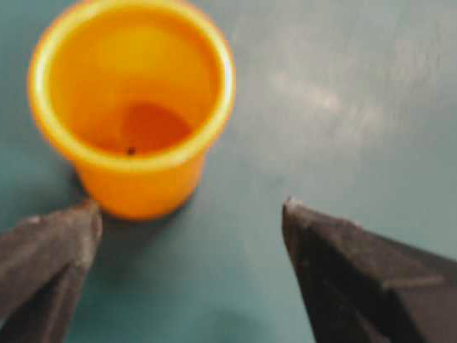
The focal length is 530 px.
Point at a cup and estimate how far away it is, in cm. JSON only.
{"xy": [145, 180], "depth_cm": 16.7}
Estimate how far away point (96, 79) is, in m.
0.204
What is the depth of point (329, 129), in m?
0.232
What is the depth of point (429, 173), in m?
0.227
